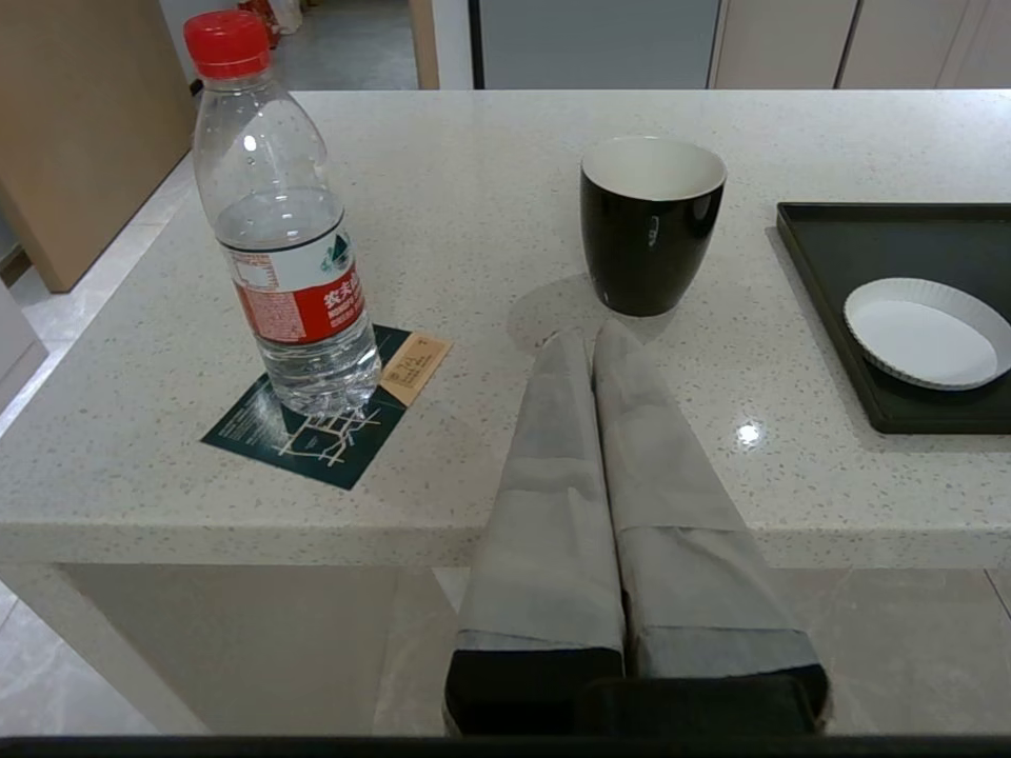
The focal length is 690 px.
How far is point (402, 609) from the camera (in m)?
1.225
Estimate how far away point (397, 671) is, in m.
1.149
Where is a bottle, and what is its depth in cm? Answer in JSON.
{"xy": [270, 201], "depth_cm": 31.1}
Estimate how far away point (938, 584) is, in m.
1.244
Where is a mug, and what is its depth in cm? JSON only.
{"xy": [654, 180], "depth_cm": 47.9}
